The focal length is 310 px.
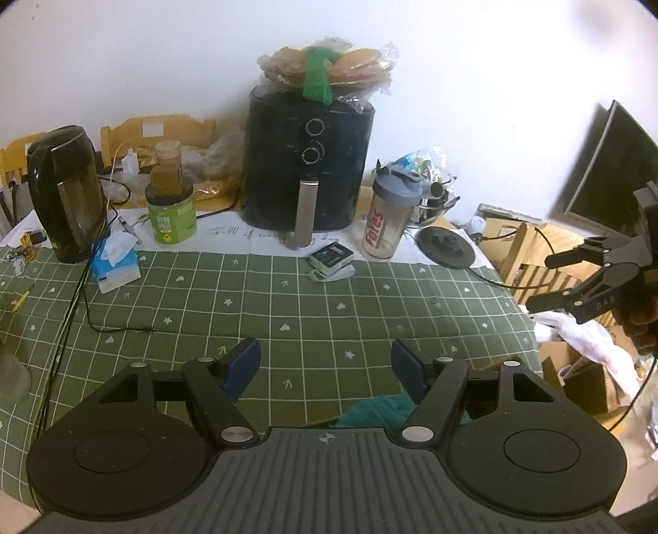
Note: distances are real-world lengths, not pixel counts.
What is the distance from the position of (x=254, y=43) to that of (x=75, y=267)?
2.222 ft

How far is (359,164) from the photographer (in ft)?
1.82

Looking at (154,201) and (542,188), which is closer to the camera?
(154,201)

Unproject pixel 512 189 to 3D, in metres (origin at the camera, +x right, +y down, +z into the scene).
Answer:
(0.690, -0.306, 0.953)

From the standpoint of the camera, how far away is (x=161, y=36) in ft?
1.80

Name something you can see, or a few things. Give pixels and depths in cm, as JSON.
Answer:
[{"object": "green grid-patterned tablecloth", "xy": [287, 296], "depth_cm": 49.8}, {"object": "white strap", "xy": [338, 275], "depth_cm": 54.7}]

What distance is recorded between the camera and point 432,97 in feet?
2.44

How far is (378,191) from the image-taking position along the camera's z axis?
497 mm

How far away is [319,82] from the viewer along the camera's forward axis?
34.4 cm

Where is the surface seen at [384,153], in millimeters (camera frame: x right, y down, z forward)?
(174, -360, 861)

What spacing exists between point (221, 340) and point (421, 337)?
1.023ft

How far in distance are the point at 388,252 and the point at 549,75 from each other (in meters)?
0.87

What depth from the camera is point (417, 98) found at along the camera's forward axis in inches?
29.40

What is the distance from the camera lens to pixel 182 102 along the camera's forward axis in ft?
2.29

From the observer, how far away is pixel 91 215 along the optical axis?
1.510 feet

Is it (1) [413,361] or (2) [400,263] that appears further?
(2) [400,263]

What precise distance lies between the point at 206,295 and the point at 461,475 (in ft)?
1.56

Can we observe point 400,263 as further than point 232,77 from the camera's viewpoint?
No
